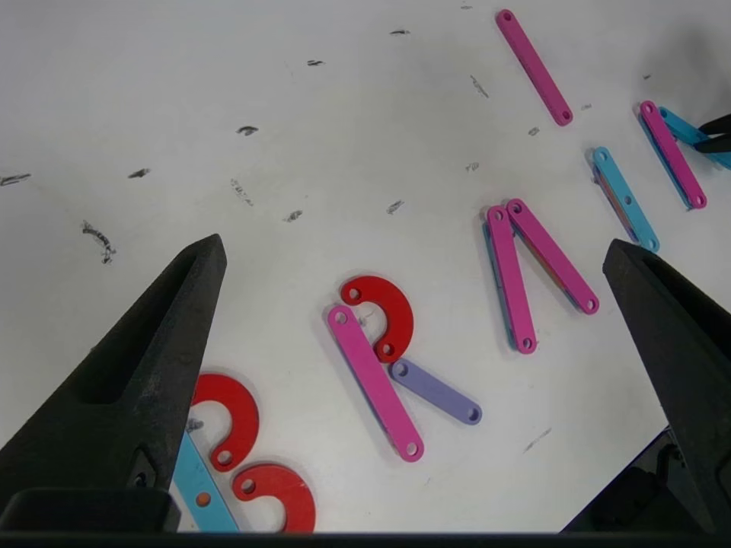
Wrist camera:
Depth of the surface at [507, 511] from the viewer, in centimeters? 39.8 cm
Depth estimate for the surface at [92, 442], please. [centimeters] 7.1 cm
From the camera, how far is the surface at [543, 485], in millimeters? 412 mm
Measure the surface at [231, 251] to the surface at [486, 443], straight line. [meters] 0.255 m
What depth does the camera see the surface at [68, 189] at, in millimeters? 339 mm
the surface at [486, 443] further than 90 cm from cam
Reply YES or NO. NO
